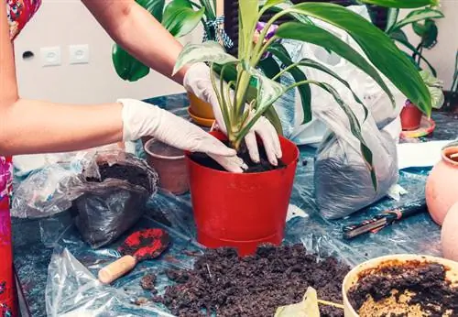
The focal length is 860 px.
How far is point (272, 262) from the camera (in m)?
1.385
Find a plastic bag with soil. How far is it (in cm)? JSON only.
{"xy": [112, 195], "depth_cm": 147.3}
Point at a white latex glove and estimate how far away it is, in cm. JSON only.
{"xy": [174, 133], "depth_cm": 144.4}
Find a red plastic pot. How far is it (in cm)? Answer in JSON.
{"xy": [242, 202], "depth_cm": 138.8}
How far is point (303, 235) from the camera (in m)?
1.512
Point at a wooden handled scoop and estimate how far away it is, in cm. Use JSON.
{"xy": [136, 252], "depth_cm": 144.5}
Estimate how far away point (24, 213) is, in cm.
153.3
